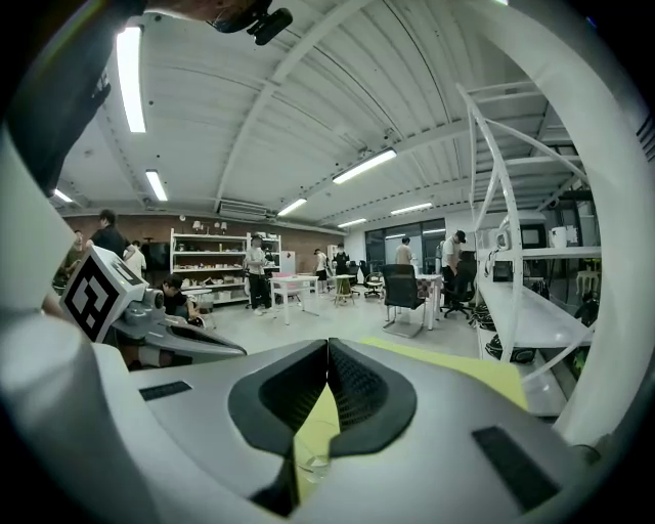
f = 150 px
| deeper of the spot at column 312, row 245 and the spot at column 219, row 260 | The spot at column 312, row 245. |
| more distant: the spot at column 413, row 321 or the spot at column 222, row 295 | The spot at column 222, row 295. |
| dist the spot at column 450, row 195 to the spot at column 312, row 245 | 15 feet. |
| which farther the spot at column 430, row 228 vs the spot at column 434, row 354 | The spot at column 430, row 228. |
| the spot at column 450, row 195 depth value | 11 feet. |
